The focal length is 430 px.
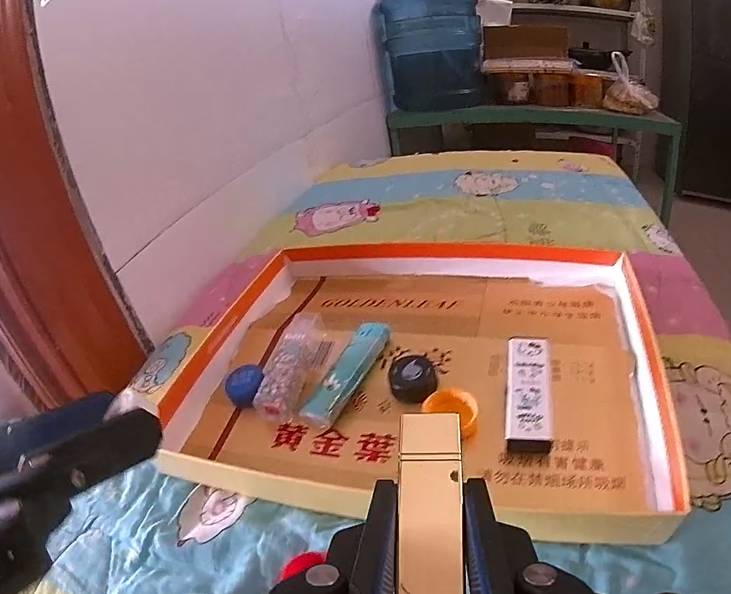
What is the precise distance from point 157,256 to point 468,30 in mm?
1015

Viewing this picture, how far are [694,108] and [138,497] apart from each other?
227.0 centimetres

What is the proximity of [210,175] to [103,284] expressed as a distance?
0.197m

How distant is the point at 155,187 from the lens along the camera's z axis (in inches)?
15.80

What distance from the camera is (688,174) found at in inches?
63.20

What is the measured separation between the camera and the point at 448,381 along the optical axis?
0.830 feet

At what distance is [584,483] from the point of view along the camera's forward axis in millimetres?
179

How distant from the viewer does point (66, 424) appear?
0.439 ft

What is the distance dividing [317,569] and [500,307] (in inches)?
10.46

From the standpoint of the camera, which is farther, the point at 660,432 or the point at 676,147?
the point at 676,147

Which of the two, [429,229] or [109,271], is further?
[429,229]

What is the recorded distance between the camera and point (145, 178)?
0.387 metres

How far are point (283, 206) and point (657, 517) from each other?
2.027ft

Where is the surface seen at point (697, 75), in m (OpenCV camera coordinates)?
(1.403, -1.123, 1.339)

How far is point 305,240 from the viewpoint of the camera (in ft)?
1.614

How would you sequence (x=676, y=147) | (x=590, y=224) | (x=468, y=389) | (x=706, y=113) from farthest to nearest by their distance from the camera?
(x=706, y=113) → (x=676, y=147) → (x=590, y=224) → (x=468, y=389)

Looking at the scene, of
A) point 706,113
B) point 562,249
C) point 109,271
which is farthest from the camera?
point 706,113

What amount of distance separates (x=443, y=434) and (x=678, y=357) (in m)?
0.222

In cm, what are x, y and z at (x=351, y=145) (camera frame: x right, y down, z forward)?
(-3.9, -33.3, 90.3)

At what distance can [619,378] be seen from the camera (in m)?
0.226

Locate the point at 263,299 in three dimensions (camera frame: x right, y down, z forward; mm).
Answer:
(-88, 0, 365)

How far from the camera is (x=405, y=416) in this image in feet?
0.406
